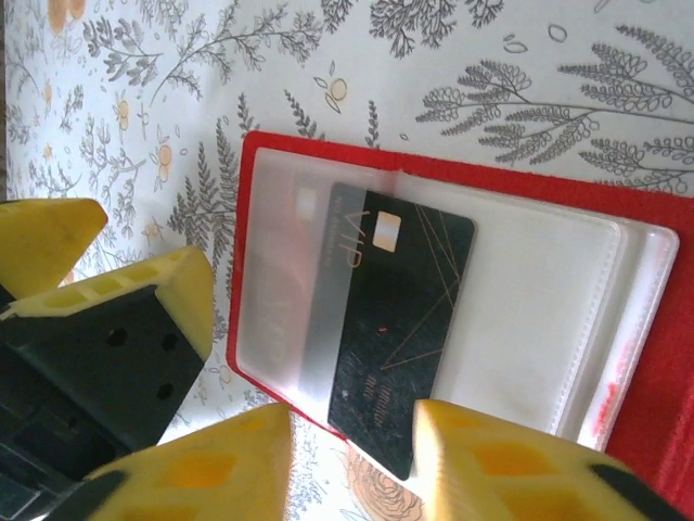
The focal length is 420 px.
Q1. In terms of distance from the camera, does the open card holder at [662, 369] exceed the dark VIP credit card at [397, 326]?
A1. no

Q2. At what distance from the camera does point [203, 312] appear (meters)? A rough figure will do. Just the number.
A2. 0.15

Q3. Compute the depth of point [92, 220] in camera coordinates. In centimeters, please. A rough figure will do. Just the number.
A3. 22

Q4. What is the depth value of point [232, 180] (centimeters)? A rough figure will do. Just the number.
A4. 19

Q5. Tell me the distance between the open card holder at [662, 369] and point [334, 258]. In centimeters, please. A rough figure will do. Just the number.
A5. 10

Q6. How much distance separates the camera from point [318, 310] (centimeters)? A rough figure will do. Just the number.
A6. 15

